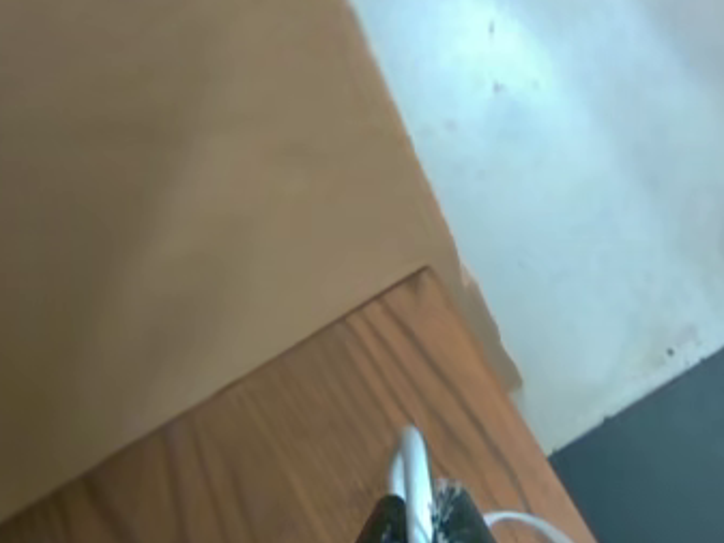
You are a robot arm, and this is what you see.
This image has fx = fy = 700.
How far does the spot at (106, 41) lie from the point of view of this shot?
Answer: Close to 0.263 meters.
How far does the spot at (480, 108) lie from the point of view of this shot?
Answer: Close to 1.354 meters.
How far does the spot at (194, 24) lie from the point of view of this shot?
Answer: Close to 0.271 meters.
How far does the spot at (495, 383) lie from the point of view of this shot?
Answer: Close to 0.416 meters.
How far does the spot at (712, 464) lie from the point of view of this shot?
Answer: Close to 1.089 meters.
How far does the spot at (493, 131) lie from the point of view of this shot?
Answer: Close to 1.337 meters.
